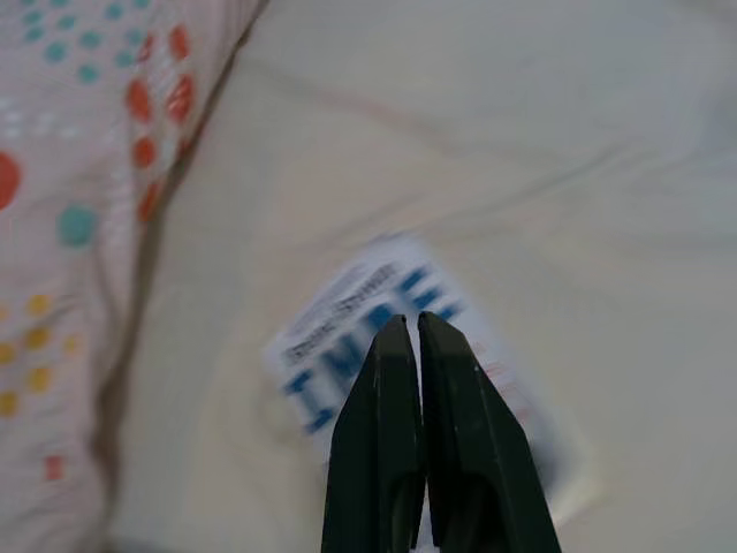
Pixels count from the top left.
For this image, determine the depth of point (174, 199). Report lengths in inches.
16.5 in
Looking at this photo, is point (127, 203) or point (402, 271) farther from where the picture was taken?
point (127, 203)
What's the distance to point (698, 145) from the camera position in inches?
12.8 in
